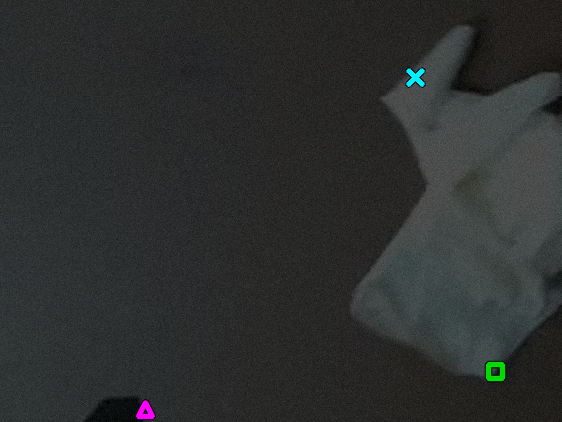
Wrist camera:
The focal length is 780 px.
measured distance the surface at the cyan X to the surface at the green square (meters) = 0.16
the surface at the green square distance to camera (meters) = 0.40
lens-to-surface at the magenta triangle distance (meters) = 0.45
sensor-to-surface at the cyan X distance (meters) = 0.37
